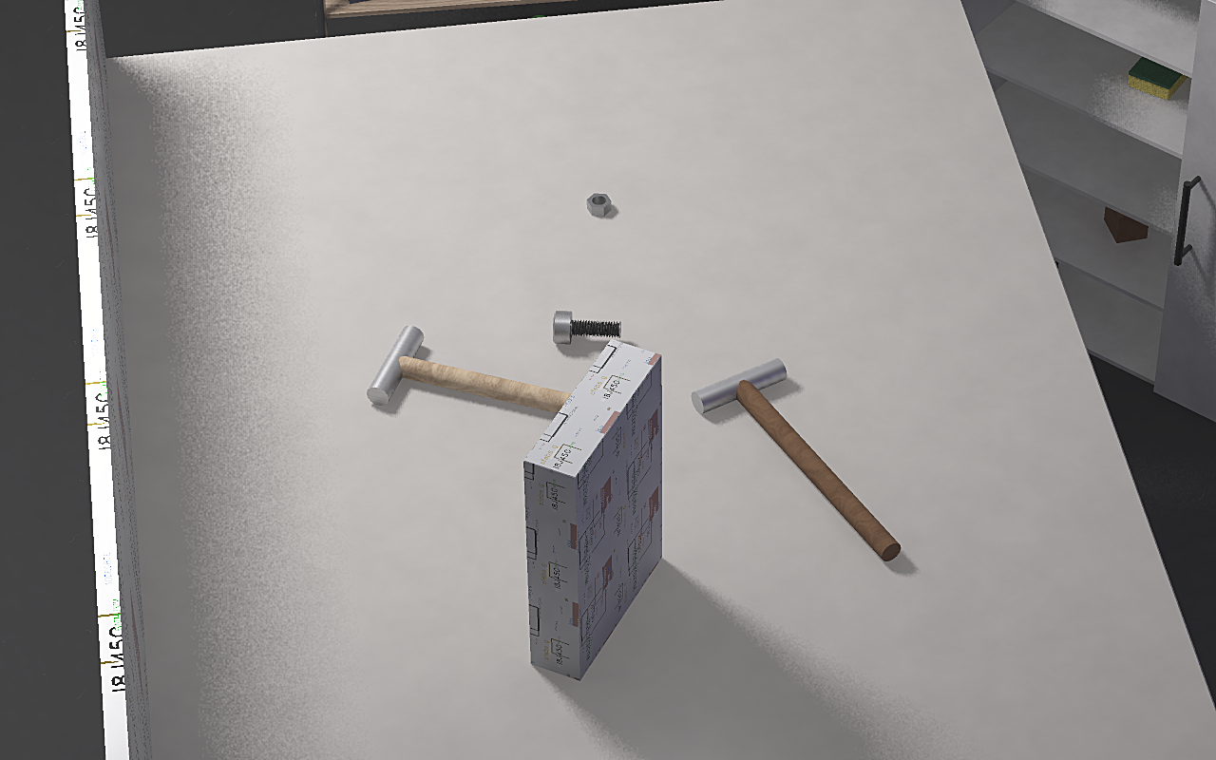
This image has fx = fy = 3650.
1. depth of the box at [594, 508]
12.0 feet
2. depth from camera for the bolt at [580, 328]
13.6 feet
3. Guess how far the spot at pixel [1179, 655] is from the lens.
12.5 feet
